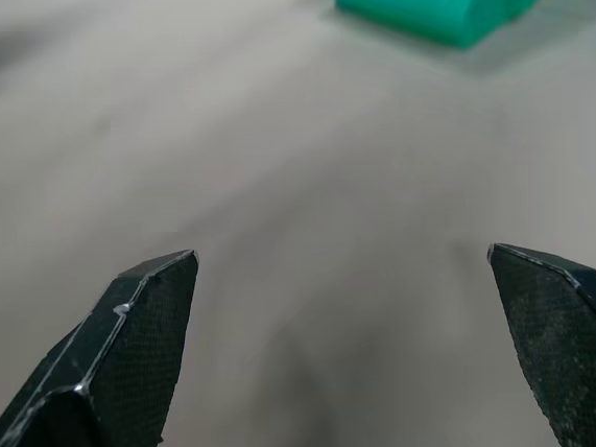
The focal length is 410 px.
<question>does point x=95, y=307 sit closer to the lens than point x=436, y=70 does</question>
<answer>yes</answer>
<question>Estimate the camera's range to point x=360, y=344. (in millimeters)</question>
<answer>Maybe 111 millimeters.</answer>
<question>Estimate the distance that separates point x=300, y=390 and point x=360, y=344. (in millimeters)</question>
<answer>Roughly 20 millimeters.</answer>
<question>What's the camera depth reading for point x=542, y=60 (millimeters)?</question>
<answer>Approximately 171 millimeters.</answer>
<question>From the camera, how far is point x=529, y=292 (millimeters)?</question>
<answer>About 82 millimeters from the camera.</answer>
<question>depth from camera for point x=300, y=390
(in millimeters)</question>
<answer>Maybe 107 millimeters.</answer>
